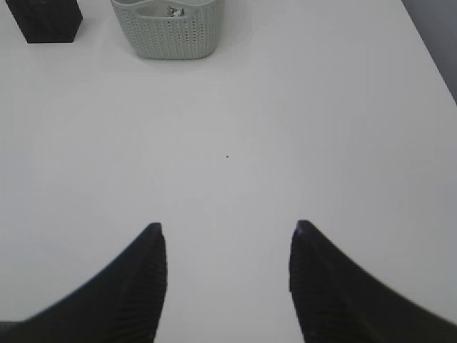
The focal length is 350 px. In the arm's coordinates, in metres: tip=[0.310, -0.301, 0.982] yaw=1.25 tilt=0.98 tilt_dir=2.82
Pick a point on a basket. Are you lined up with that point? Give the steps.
Basket: pixel (159, 36)
Where the gripper would land if lowered straight down: (221, 319)
Error right in the picture ≈ -0.084 m
Error up in the picture ≈ 0.355 m
Picture right, in the arm's axes = (cos(yaw), sin(yaw)) = (cos(1.25), sin(1.25)) = (0.315, 0.949)
Picture up, in the arm's axes = (-sin(yaw), cos(yaw)) = (-0.949, 0.315)
Move = error right × picture right + error up × picture up = -0.084 × (0.315, 0.949) + 0.355 × (-0.949, 0.315) = (-0.363, 0.032) m
Target = tip + move = (0.310, -0.301) + (-0.363, 0.032) = (-0.053, -0.269) m
Distance to move = √((-0.363)² + 0.032²) = 0.364 m
Lined up (within 0.02 m)? 0.364 ≥ 0.02, so no
